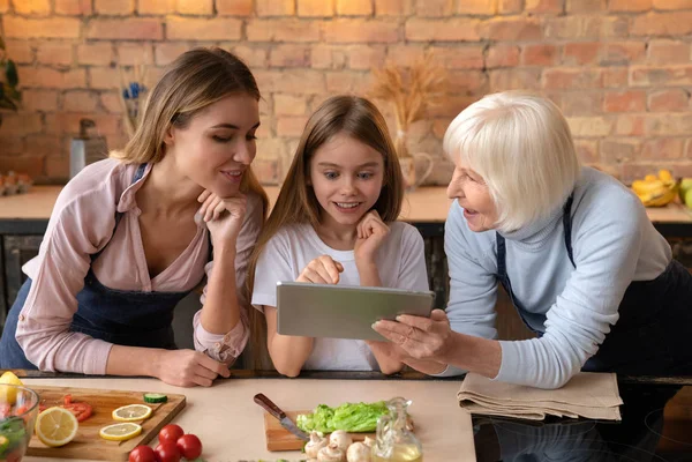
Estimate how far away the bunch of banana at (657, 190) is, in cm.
322.9
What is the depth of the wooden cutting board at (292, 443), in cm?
140.6
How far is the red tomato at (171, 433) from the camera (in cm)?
138.6
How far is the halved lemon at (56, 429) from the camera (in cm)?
138.2
